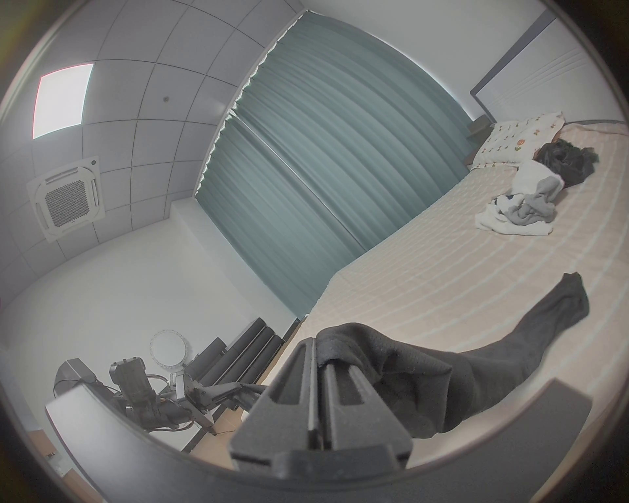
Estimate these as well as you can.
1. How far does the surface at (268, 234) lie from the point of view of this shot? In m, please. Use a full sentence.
From the lens, the surface at (268, 234) is about 2.29 meters away.
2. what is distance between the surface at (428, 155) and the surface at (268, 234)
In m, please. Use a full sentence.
Measured point to point, the surface at (428, 155) and the surface at (268, 234) are 2.08 meters apart.
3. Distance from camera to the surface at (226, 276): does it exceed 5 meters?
no
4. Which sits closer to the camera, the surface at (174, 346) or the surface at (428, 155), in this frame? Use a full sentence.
Looking at the surface at (174, 346) and the surface at (428, 155), the camera sits closer to the surface at (428, 155).
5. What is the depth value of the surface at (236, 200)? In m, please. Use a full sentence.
Along the camera's viewing axis, the surface at (236, 200) is 2.29 meters out.
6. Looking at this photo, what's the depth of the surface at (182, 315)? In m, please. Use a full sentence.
The range from the camera to the surface at (182, 315) is 1.92 meters.
